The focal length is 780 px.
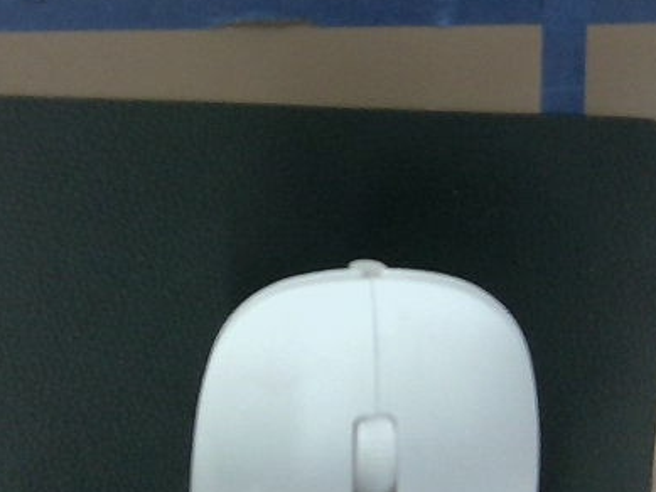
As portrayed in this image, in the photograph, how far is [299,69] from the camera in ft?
0.549

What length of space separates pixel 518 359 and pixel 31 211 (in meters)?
0.104

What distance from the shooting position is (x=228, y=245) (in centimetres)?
17.1

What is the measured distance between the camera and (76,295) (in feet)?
0.551

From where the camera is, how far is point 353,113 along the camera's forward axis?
0.170 meters

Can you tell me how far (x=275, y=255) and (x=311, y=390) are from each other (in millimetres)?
53

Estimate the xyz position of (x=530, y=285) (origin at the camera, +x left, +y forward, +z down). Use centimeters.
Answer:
(-4.6, 18.1, 0.9)

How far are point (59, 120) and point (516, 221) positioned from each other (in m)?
0.103

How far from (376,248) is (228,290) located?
3.4cm

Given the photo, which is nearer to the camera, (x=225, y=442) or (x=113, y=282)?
(x=225, y=442)

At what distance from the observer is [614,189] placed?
180mm

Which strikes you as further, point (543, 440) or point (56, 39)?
point (543, 440)

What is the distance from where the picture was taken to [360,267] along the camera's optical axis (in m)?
0.132

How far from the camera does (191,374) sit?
0.174 meters

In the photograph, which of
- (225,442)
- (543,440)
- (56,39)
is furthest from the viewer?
(543,440)

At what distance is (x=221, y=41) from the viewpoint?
16.4 cm

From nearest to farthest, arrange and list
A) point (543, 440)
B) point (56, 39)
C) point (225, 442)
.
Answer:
point (225, 442) → point (56, 39) → point (543, 440)

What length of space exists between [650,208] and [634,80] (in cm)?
2.9

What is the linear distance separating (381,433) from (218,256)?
0.063 m

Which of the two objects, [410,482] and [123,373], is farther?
[123,373]

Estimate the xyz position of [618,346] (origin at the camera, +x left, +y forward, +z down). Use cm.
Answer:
(-6.8, 18.6, 2.4)

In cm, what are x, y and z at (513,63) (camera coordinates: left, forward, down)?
(-4.1, 17.3, -4.0)

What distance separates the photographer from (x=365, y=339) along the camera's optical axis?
12.4 cm
